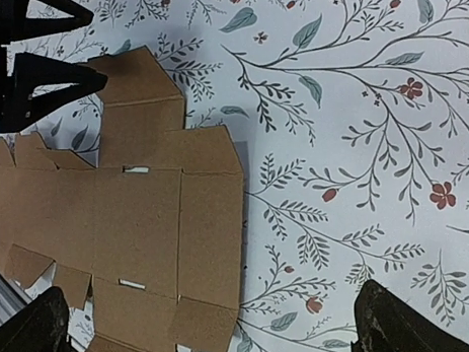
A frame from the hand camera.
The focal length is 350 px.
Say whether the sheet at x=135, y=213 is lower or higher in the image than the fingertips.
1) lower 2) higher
2) higher
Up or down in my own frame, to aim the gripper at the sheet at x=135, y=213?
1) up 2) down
2) down
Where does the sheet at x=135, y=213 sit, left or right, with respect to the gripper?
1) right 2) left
2) left
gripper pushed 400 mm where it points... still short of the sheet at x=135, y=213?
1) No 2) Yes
1) No
